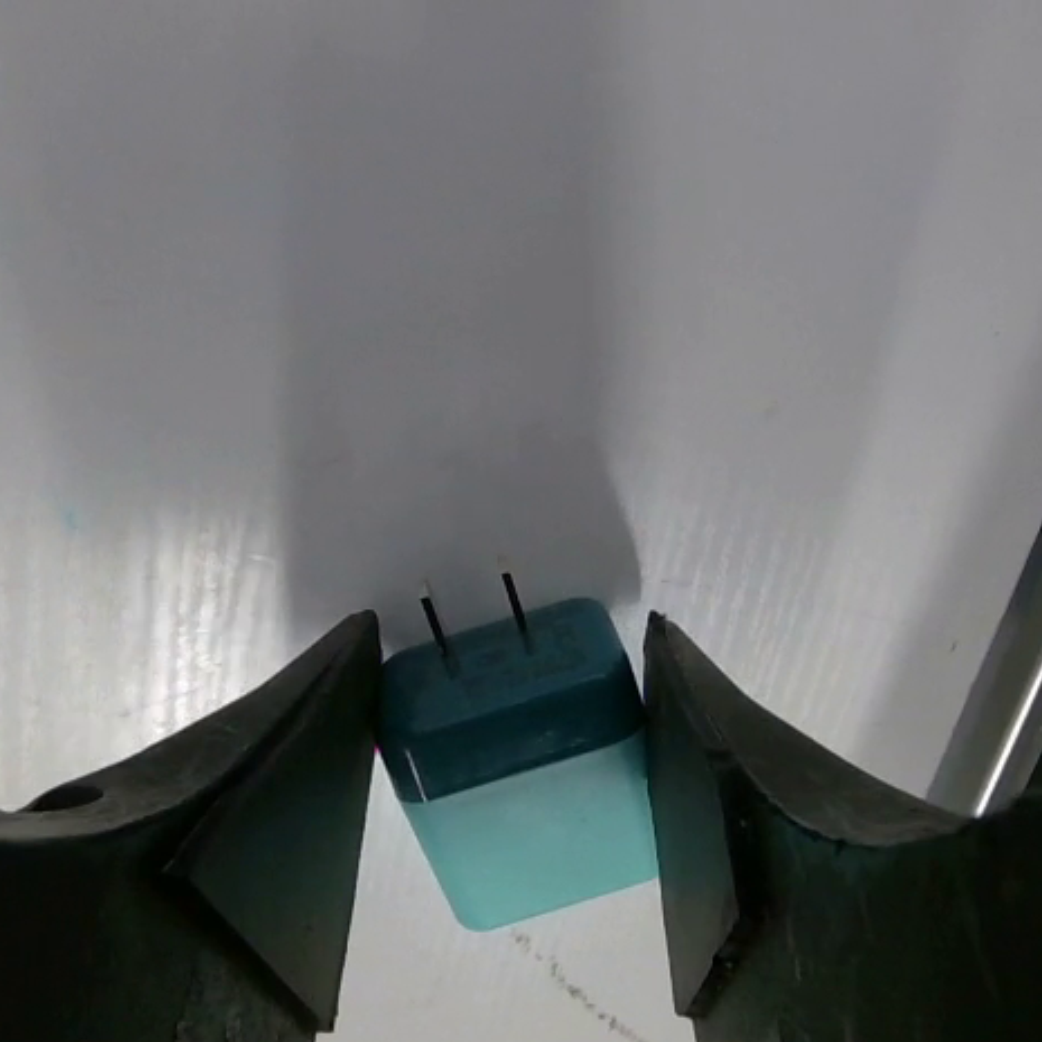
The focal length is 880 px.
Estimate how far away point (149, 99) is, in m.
0.118
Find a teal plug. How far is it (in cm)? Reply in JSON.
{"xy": [509, 740], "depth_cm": 13.1}
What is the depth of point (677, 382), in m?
0.147
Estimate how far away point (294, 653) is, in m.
0.153
